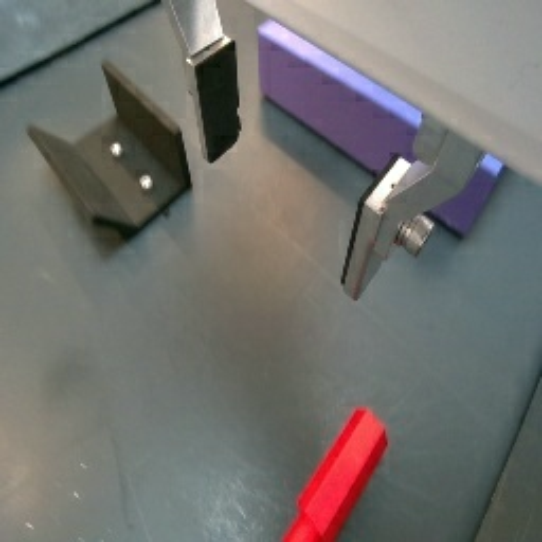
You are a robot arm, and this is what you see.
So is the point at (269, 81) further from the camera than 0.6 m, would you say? no
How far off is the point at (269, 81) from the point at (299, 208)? My estimate is 0.121 m.
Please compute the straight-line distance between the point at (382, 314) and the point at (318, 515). roughly 0.115 m
